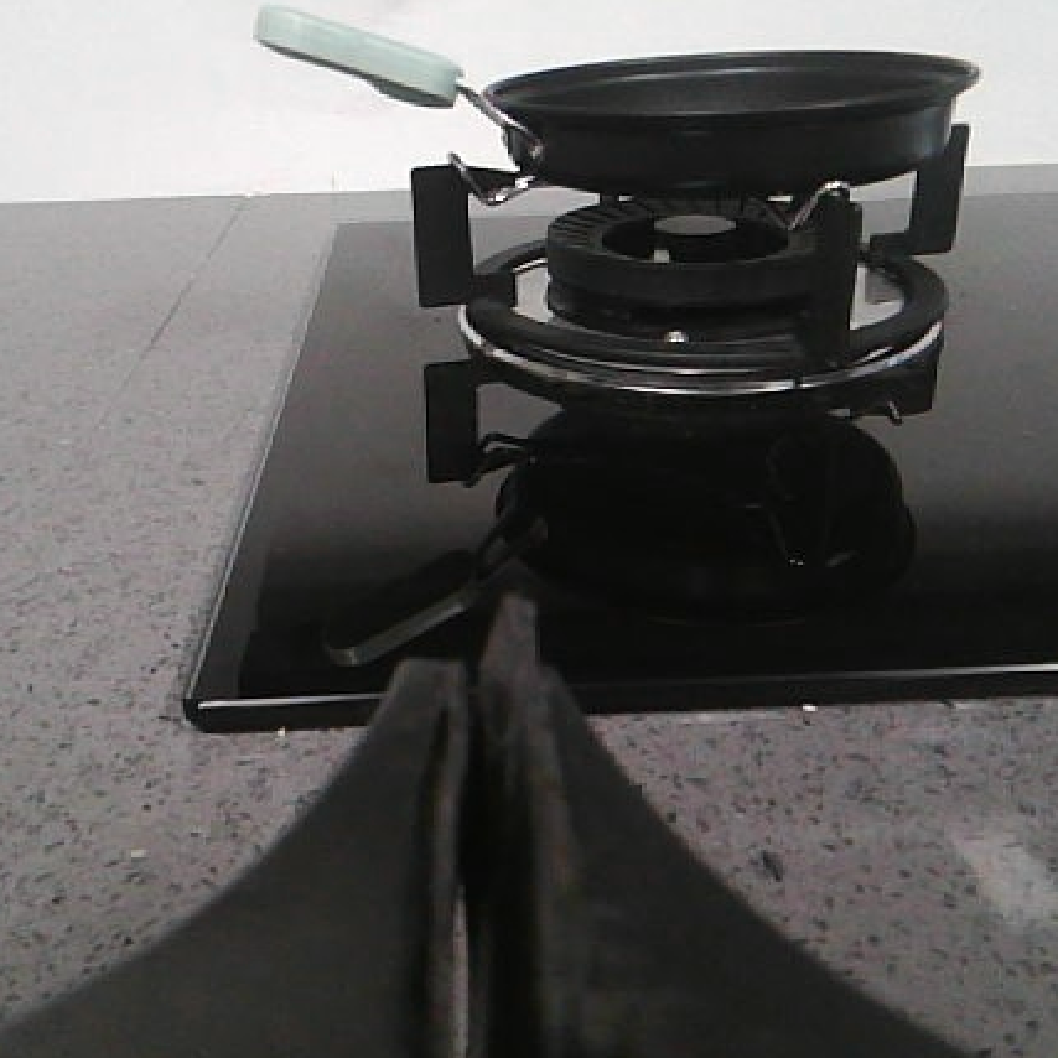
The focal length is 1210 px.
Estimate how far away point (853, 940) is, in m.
0.192
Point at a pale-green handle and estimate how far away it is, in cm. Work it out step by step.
Location: (415, 75)
Endpoints: (256, 22), (458, 89)
Span in the image = √((458 - 256)² + (89 - 22)²) = 213 px
True span ≈ 6.4 cm
Depth = focal length × true span / span in the image = 1210 × 6.4 / 213 = 36.4 cm
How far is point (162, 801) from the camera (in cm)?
22.7
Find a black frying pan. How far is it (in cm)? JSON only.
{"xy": [640, 130], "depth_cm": 35.5}
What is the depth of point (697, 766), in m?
0.231
